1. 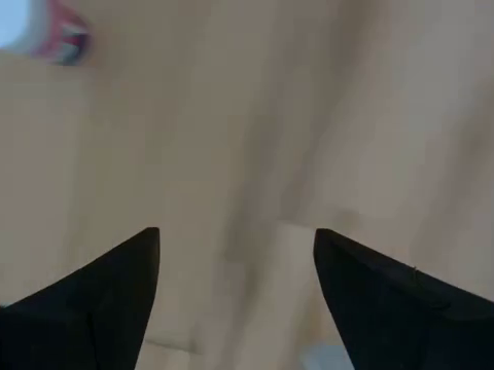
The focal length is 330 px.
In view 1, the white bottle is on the left.
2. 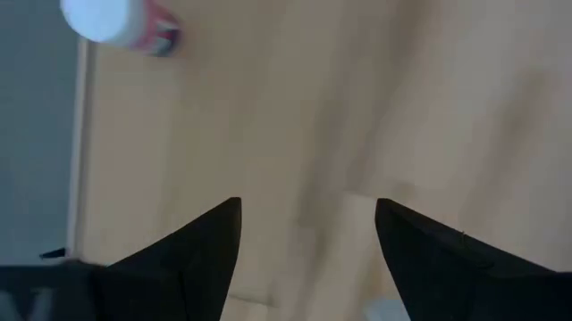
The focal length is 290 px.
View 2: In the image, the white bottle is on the left.
